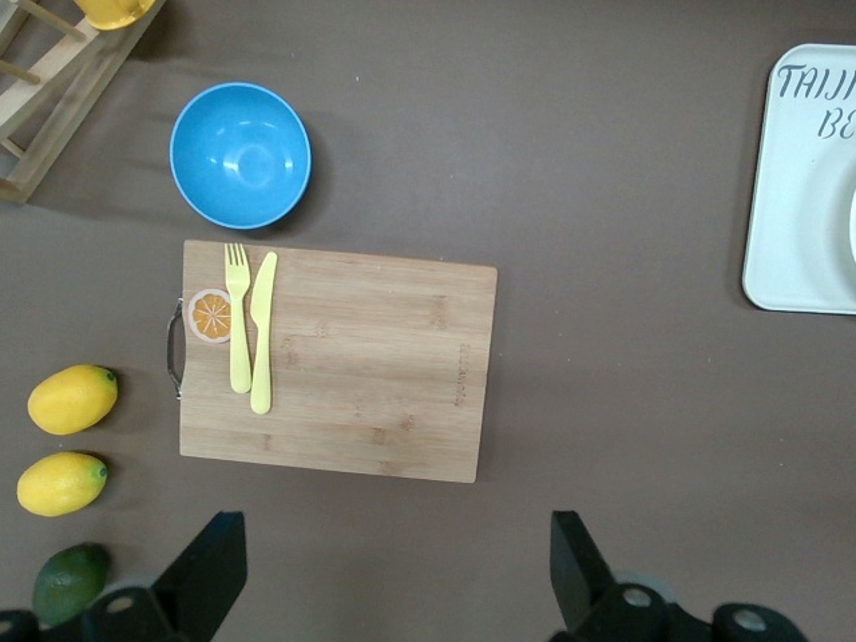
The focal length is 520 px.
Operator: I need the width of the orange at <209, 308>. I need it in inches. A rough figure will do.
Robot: 2 in.
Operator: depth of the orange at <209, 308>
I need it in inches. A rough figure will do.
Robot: 22 in.
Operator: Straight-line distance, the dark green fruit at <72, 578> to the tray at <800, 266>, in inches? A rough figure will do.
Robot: 33 in.
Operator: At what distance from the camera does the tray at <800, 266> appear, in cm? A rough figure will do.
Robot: 55 cm.
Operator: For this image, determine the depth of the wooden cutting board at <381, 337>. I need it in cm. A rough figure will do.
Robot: 55 cm.
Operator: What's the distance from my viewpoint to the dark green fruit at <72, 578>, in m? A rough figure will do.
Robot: 0.55 m.
